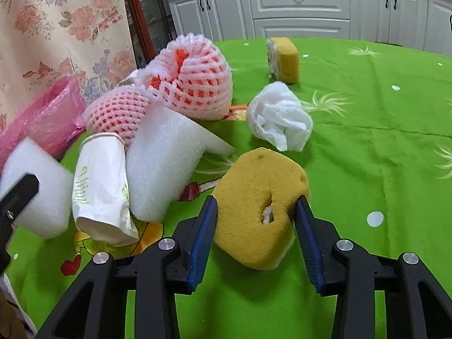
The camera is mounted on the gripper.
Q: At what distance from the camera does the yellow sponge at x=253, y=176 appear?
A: 5.1 inches
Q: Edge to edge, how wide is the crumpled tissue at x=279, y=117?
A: 2.3 inches
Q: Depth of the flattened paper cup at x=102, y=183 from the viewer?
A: 5.4 inches
